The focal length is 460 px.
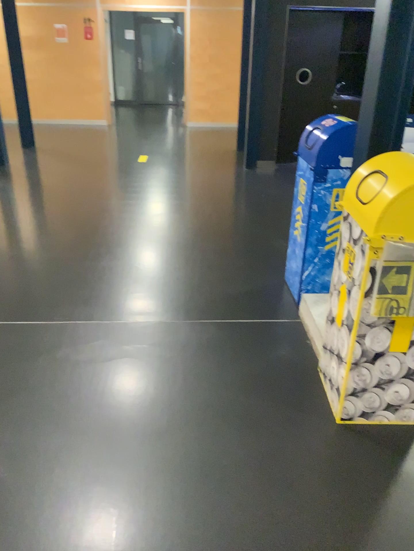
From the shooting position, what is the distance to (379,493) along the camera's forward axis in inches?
64.7

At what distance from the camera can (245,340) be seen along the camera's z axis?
250 cm

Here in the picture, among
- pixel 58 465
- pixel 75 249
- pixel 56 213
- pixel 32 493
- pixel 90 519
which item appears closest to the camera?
pixel 90 519

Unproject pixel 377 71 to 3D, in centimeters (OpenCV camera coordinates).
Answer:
(74, -85, 197)

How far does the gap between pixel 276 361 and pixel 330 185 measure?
1.00 metres

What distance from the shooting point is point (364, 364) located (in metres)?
1.84

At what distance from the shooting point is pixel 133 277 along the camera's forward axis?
3129 millimetres

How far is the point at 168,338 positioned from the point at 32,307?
0.88 m

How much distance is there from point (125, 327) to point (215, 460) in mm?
1045

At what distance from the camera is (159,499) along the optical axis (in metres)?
1.60

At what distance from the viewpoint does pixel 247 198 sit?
4.92 metres

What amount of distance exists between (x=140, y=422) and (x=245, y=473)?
1.62ft

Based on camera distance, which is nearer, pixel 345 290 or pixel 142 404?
pixel 345 290

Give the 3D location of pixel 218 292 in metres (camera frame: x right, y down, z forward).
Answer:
(0.08, 0.15, 2.96)

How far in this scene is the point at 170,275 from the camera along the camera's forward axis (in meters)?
3.17

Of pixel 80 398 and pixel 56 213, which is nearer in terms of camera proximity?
pixel 80 398

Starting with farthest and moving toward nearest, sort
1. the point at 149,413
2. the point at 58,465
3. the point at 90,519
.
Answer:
the point at 149,413 > the point at 58,465 > the point at 90,519

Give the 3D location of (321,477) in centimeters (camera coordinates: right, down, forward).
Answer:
(43, 77, 170)

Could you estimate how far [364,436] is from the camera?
190 cm

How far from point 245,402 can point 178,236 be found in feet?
6.61

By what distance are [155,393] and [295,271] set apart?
1154mm

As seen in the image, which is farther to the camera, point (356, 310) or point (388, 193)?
point (356, 310)

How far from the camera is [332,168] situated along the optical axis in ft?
8.14
